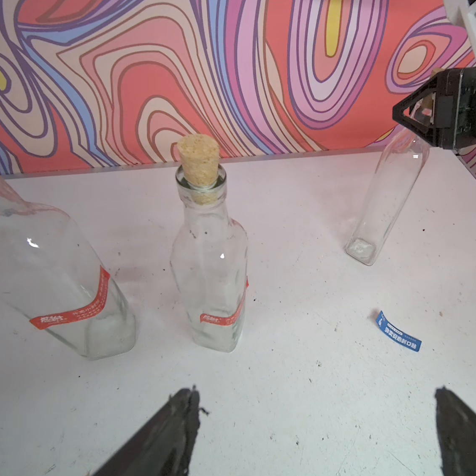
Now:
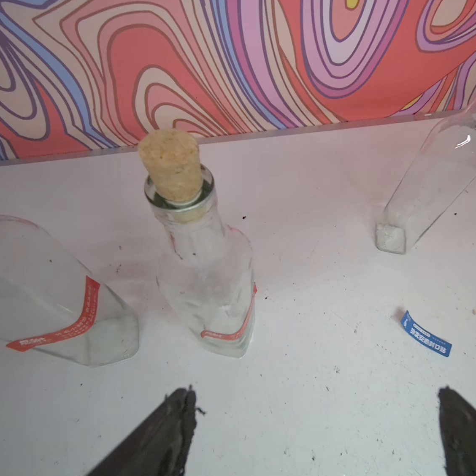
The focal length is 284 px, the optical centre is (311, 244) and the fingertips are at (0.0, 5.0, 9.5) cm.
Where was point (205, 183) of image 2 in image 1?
[219, 177]
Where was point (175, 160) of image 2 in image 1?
[203, 154]
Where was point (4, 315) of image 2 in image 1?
[37, 288]
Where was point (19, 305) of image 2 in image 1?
[51, 280]
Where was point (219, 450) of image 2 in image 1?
[209, 436]
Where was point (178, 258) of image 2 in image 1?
[191, 237]
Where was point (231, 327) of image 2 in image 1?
[228, 308]
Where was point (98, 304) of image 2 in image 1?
[108, 292]
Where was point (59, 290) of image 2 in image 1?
[82, 272]
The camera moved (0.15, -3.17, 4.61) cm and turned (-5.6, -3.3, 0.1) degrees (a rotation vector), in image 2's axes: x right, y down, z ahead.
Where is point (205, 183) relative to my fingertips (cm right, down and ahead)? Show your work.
Match in image 1: (219, 177)
Lens distortion: small
Without the rotation = (219, 177) rotated by (5.6, 3.3, -0.1) degrees = (234, 148)
Shift in y = 148 - 183 = -35 px
Pixels from centre = 148 - 244 = -96 px
Depth = (focal length × move down - pixels from centre × move ahead) / shift = (284 × (-3.17) - (-96) × 4.61) / (-35) = (-900.28 - (-442.56)) / (-35) = -457.72 / (-35) = 13.1 cm
Right of the camera ≈ -4.9 cm
Down from the camera ≈ -2.6 cm
Offset = (right, down, depth) - fingertips = (-4.9, -2.6, 13.1) - (0.0, 5.0, 9.5) = (-4.9, -7.6, 3.6) cm
If I closed now, would that point be between the fingertips? no
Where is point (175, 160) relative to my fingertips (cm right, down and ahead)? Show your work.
Match in image 1: (203, 154)
Lens distortion: small
Without the rotation = (203, 154) rotated by (5.6, 3.3, -0.1) degrees = (218, 125)
Shift in x = 218 - 175 = 43 px
Pixels from centre = 218 - 311 = -93 px
Depth = (focal length × move right - pixels from centre × move ahead) / shift = (284 × 0.15 - (-93) × 4.61) / 43 = (42.6 - (-428.73)) / 43 = 471.33 / 43 = 11.0 cm
Right of the camera ≈ -5.3 cm
Down from the camera ≈ -3.1 cm
Offset = (right, down, depth) - fingertips = (-5.3, -3.1, 11.0) - (0.0, 5.0, 9.5) = (-5.3, -8.1, 1.5) cm
If I closed now, would that point be between the fingertips? no
